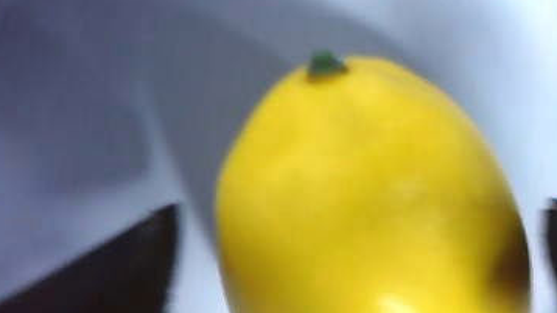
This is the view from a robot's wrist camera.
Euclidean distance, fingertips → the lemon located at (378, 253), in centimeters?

2.0 centimeters

